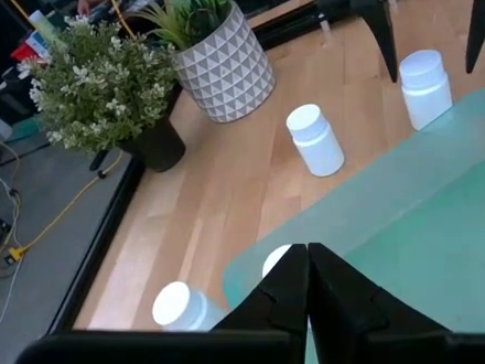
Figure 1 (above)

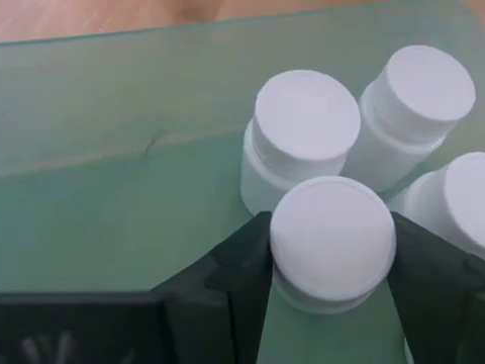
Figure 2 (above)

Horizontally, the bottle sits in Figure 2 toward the right.
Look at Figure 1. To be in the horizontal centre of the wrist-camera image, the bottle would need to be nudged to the left.
